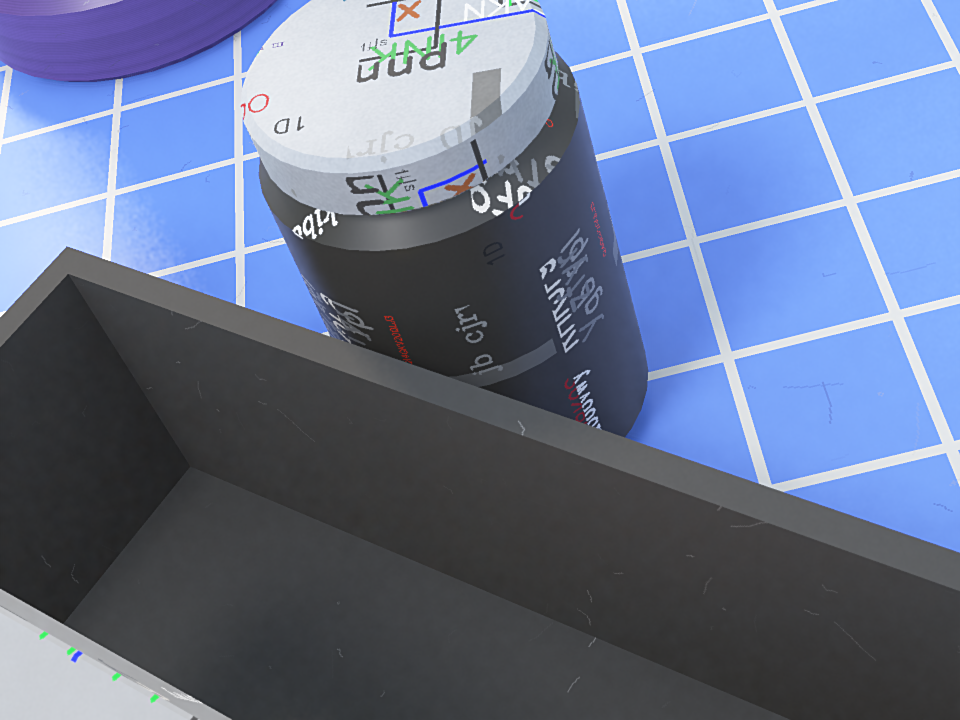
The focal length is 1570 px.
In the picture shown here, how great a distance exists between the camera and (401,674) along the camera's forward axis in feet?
1.130

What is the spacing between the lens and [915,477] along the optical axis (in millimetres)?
349

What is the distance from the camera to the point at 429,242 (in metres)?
0.301

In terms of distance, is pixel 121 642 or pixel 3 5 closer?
pixel 121 642

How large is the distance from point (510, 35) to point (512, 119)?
20 mm

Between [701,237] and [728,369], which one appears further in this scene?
[701,237]

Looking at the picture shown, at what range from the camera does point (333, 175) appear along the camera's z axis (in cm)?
29.4

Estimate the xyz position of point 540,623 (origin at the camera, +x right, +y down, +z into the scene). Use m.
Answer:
(0.013, 0.058, 0.344)

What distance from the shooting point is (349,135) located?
296 mm

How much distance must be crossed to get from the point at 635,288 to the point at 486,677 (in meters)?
0.116

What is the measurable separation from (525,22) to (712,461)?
116 millimetres

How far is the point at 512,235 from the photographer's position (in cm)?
30.7

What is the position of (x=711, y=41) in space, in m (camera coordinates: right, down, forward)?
(0.068, -0.094, 0.463)

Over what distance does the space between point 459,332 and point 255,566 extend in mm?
91

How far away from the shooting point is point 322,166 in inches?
11.58

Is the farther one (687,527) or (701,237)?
(701,237)

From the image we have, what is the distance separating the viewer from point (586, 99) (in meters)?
0.460

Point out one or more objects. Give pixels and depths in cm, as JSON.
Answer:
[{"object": "jar", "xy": [449, 198], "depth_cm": 29.9}]
